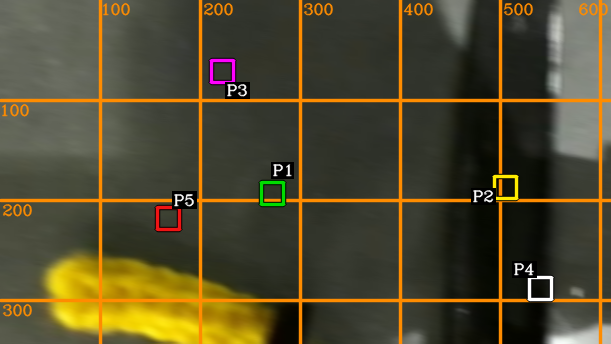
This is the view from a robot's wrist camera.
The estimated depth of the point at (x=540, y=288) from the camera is 15.4 centimetres.
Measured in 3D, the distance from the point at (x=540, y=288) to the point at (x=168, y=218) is 7.7 centimetres.
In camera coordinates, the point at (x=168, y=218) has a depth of 15.5 centimetres.
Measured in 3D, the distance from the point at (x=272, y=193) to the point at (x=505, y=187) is 4.7 centimetres.
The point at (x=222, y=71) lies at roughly 15.1 centimetres from the camera.
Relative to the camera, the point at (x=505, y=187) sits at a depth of 15.2 centimetres.
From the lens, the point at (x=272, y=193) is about 15.4 centimetres away.
